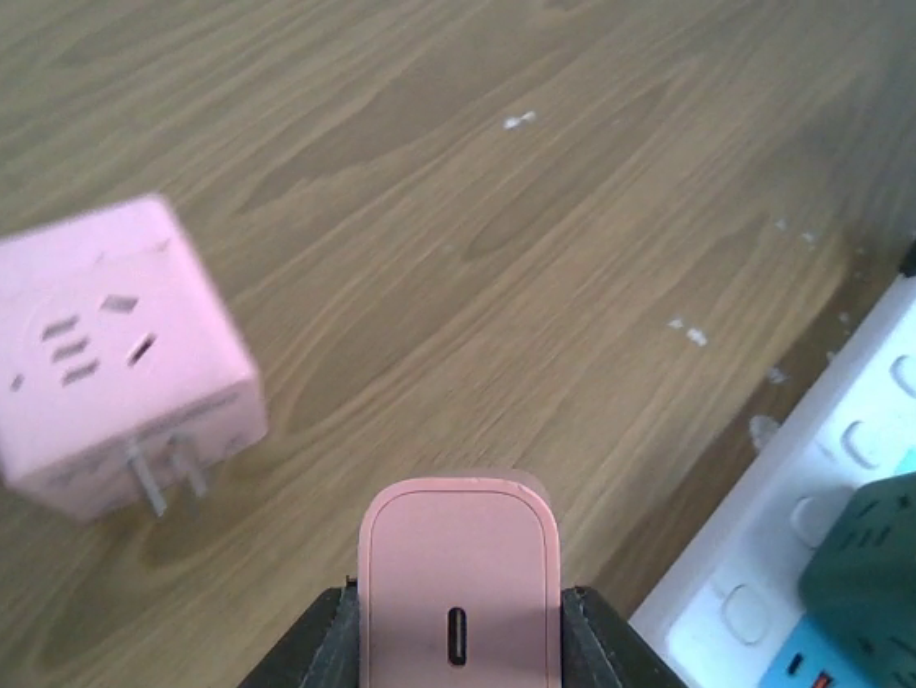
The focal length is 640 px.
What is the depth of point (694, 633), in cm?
19.3
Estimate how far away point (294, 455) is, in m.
0.214
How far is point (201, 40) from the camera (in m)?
0.261
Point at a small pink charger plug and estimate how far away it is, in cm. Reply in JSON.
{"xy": [103, 360], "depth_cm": 15.1}
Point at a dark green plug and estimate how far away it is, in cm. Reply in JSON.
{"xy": [890, 584], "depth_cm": 17.0}
